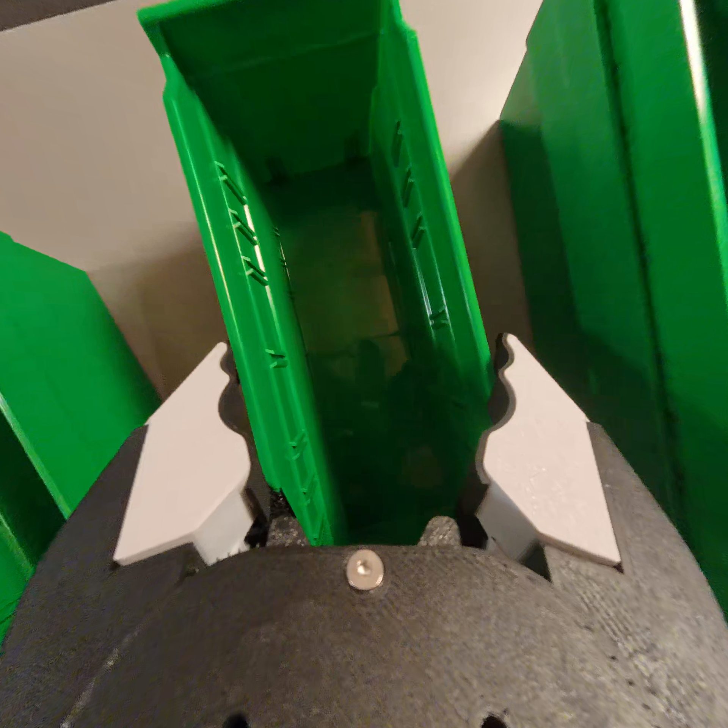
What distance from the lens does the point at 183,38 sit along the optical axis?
12.3cm

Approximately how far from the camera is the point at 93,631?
0.047m

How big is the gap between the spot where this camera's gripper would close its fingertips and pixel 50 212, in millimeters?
259

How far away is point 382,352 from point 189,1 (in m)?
0.185

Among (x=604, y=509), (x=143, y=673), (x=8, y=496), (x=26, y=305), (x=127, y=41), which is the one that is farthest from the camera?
(x=127, y=41)

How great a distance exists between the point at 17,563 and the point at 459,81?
0.416 metres

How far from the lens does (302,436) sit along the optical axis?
169 millimetres

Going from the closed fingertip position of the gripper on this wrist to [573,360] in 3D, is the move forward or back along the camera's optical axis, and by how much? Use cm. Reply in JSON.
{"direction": "forward", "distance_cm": 2.2}

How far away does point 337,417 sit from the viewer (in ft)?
0.734

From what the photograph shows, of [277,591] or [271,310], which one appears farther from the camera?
[271,310]

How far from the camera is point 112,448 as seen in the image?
0.163 meters

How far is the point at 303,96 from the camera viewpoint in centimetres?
15.8

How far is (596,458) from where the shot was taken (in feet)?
0.240

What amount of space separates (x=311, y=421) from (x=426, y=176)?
14.7cm

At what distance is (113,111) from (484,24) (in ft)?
0.902

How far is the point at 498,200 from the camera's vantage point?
221 millimetres

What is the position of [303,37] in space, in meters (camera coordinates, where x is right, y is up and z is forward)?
(-0.026, 0.142, 0.132)

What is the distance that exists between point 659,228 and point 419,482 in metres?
0.188

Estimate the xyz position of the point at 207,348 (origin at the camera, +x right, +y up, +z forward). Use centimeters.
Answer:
(-11.6, 1.2, 22.6)

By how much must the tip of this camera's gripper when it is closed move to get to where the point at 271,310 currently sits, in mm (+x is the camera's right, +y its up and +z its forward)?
(-51, 13, 16)

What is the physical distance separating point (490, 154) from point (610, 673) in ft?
0.886

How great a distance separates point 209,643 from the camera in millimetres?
43

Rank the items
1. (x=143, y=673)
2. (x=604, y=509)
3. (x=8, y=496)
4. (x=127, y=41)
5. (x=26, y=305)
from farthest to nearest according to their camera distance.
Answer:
(x=127, y=41) > (x=8, y=496) > (x=26, y=305) > (x=604, y=509) > (x=143, y=673)

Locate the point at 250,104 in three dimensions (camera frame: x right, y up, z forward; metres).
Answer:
(-0.058, 0.133, 0.156)

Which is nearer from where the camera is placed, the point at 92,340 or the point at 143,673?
the point at 143,673

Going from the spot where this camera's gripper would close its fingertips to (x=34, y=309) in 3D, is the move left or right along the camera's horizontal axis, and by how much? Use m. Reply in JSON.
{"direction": "left", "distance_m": 0.175}

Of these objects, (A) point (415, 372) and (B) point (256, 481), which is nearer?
(B) point (256, 481)
